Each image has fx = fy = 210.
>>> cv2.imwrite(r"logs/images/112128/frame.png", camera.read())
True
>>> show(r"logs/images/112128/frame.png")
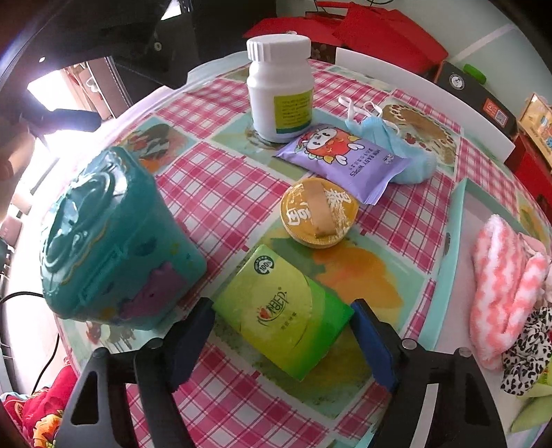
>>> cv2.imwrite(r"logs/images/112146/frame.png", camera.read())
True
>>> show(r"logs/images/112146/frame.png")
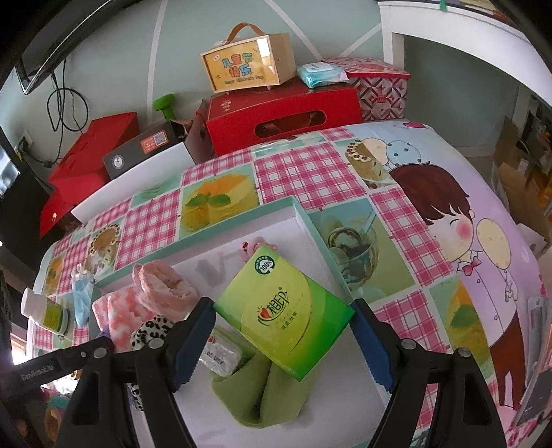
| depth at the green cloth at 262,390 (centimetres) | 9 |
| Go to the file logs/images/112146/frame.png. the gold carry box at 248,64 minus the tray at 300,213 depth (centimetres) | 18 |
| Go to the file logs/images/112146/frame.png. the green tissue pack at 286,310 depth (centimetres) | 9 |
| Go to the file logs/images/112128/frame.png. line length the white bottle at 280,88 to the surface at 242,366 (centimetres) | 20 |
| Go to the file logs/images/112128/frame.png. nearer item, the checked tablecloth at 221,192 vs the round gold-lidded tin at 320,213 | round gold-lidded tin |
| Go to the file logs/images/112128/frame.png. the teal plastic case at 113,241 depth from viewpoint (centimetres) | 6 |
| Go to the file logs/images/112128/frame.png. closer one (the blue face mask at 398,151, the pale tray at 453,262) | pale tray |
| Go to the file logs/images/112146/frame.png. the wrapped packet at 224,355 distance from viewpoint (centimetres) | 10 |
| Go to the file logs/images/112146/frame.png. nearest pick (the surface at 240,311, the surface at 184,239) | surface at 240,311 |
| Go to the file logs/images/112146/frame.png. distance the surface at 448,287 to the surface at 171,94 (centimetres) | 73 |
